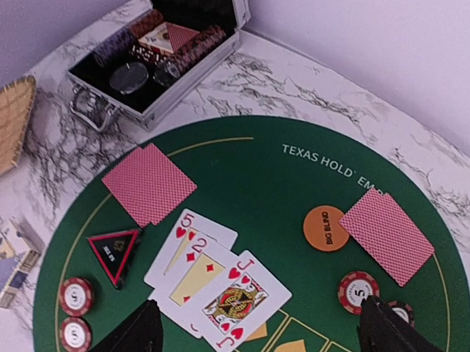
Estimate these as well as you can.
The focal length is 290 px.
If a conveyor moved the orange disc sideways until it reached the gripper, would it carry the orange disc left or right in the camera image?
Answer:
Left
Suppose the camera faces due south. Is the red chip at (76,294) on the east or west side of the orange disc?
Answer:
East
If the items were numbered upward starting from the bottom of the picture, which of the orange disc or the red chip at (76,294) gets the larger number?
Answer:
The orange disc
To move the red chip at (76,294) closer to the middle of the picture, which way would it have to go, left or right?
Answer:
Right
